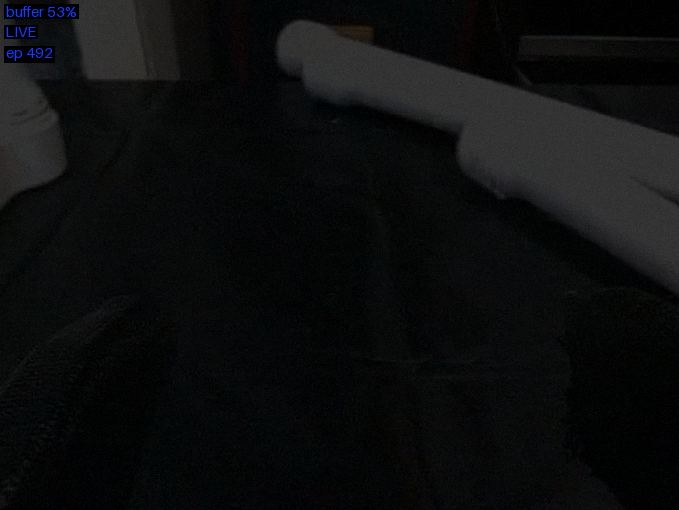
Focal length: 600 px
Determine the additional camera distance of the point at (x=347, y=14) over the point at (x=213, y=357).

14.9 inches.

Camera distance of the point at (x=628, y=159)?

15.6 inches.

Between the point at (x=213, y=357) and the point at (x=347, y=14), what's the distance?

19.5 inches.

